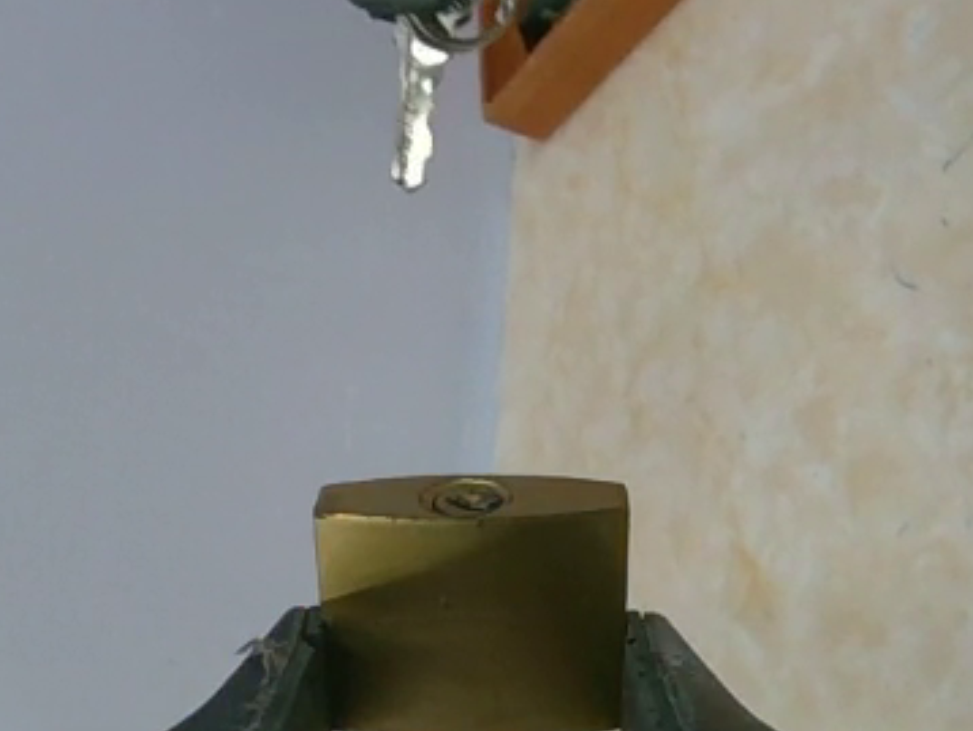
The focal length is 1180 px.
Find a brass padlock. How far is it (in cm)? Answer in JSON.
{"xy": [474, 563], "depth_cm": 13.2}
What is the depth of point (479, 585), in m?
0.133
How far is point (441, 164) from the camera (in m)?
0.816
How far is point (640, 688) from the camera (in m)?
0.120
